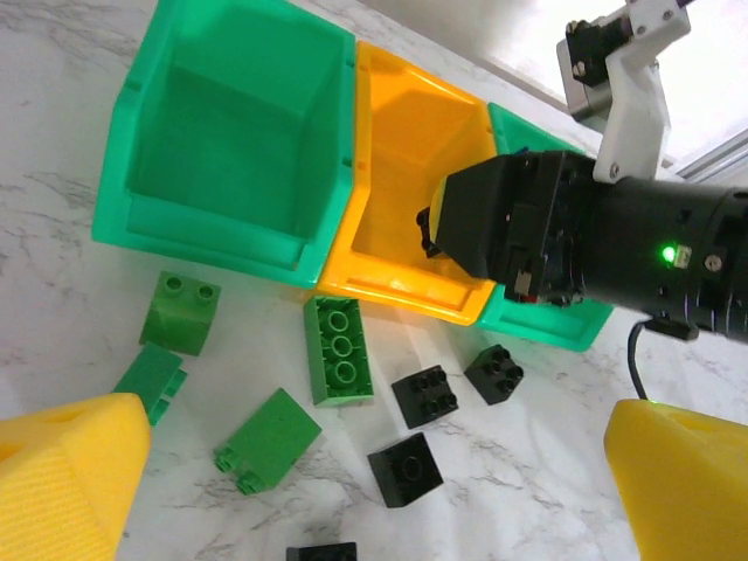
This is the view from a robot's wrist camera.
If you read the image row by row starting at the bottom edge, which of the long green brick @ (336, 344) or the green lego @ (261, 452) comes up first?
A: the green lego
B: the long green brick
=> A
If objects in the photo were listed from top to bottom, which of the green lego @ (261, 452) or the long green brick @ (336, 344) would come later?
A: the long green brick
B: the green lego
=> B
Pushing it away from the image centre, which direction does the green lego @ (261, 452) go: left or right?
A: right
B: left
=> B
